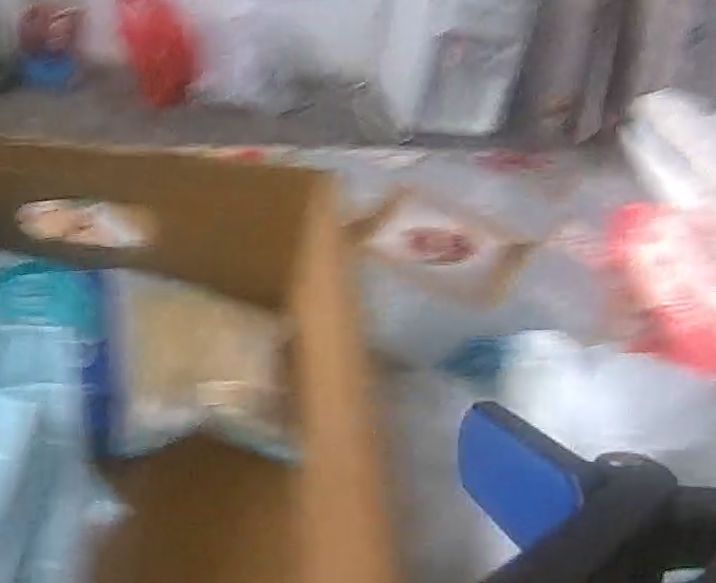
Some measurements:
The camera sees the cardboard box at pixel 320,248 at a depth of 42.8 cm.
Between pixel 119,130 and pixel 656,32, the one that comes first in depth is pixel 119,130.
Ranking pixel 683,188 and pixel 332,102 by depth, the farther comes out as pixel 332,102.
